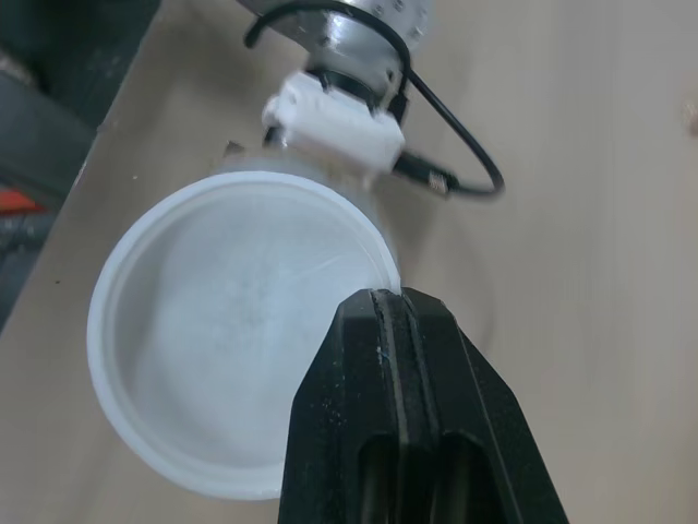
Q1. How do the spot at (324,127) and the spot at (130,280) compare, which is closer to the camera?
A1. The spot at (130,280).

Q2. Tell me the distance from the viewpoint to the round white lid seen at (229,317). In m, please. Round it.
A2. Roughly 0.10 m.

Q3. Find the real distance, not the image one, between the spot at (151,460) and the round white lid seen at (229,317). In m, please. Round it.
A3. Roughly 0.03 m.

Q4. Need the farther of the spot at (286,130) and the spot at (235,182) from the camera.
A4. The spot at (286,130).

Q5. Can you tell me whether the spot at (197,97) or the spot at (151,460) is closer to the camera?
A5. The spot at (151,460).

